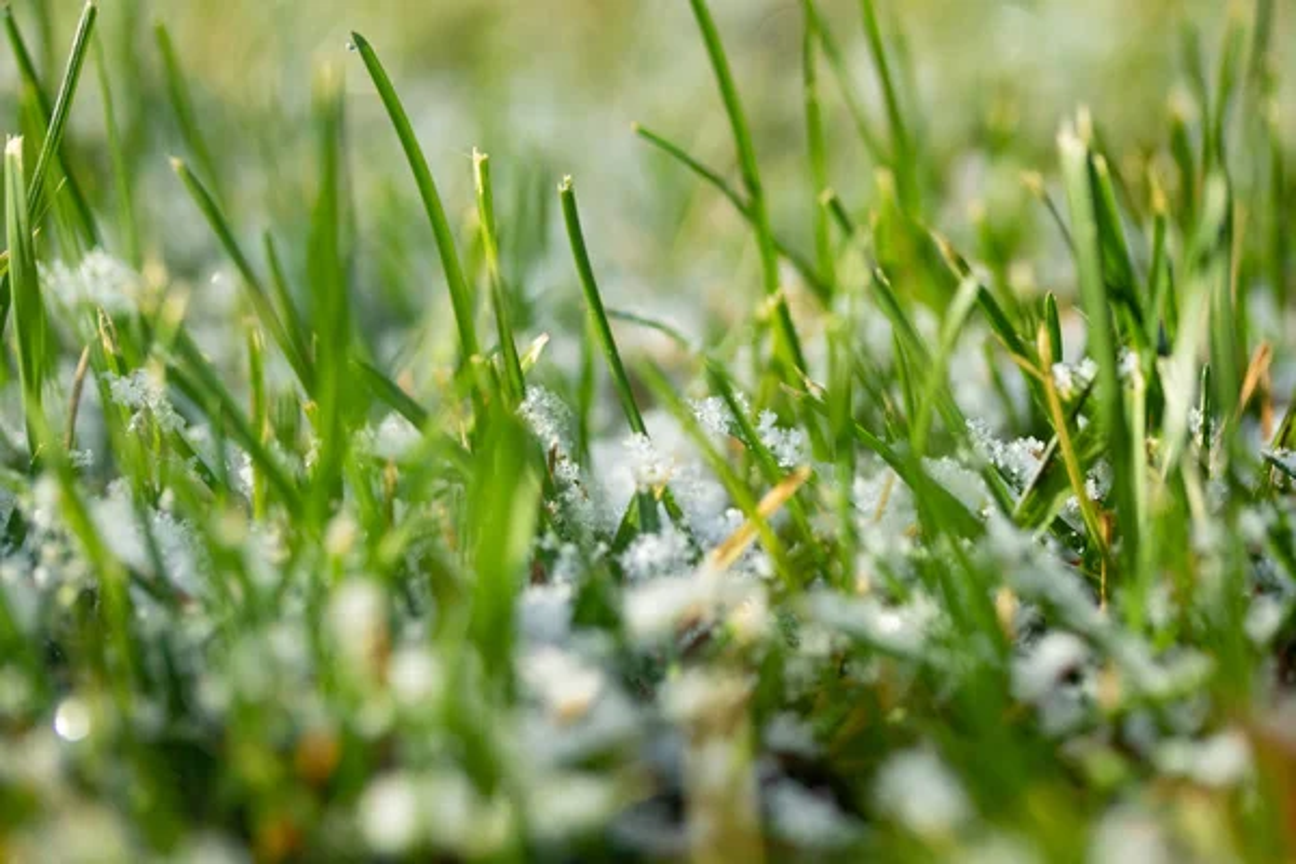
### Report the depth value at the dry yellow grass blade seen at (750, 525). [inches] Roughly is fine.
roughly 8 in

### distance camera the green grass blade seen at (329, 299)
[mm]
roughly 190 mm

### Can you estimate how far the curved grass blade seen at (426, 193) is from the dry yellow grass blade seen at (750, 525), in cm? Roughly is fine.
roughly 6 cm

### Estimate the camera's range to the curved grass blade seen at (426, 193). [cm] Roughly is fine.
roughly 23 cm

